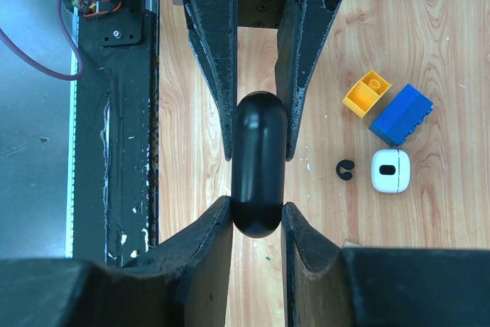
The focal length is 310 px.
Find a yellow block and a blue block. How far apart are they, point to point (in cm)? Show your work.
Yellow block: at (371, 85), depth ~ 35.7 cm
Blue block: at (395, 124), depth ~ 36.1 cm
Offset in the image plane ~ 5.4 cm
Depth offset = 36.1 - 35.7 = 0.4 cm
Distance = sqrt(offset in the image plane**2 + depth offset**2) = sqrt(5.4**2 + 0.4**2) = 5.4 cm
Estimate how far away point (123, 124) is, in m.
0.445
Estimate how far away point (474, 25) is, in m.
0.386
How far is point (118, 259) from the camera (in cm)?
43.3
